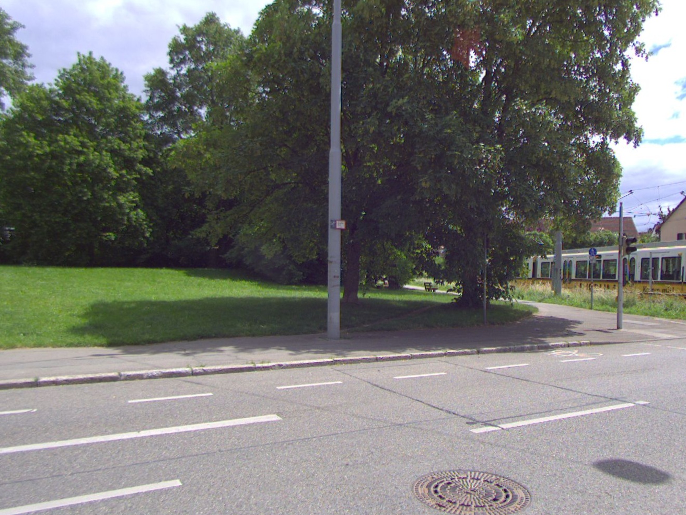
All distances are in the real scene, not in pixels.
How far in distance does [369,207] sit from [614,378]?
322 inches

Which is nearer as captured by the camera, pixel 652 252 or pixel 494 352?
pixel 494 352

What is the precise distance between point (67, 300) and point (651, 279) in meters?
27.5

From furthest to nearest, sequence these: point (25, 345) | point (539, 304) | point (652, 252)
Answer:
point (652, 252) → point (539, 304) → point (25, 345)

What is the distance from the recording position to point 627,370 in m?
8.55

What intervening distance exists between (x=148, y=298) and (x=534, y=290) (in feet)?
80.9

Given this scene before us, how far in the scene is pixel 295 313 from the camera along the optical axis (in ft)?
50.6

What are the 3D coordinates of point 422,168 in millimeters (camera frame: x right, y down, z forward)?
(1952, -2069, 12500)

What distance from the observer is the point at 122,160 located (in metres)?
41.9

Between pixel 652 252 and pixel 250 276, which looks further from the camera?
pixel 250 276

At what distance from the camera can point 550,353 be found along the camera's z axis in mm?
10693

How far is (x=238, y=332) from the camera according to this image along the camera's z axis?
12.3m

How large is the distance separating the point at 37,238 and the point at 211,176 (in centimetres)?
2435

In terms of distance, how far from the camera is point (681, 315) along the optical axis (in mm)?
20539

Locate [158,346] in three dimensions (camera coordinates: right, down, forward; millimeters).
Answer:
(-3667, 1715, 10389)

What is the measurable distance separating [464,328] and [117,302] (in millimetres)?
10503

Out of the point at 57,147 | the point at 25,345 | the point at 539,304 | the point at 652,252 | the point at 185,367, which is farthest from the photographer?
the point at 57,147

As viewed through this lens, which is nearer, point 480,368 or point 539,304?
point 480,368

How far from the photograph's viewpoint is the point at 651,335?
14.0 metres

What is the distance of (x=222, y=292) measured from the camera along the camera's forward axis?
21720 mm

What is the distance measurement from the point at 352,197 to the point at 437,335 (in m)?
5.88

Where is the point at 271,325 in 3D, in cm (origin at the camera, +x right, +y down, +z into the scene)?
(-178, 166, 1297)

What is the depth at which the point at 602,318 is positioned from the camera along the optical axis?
18.1 m
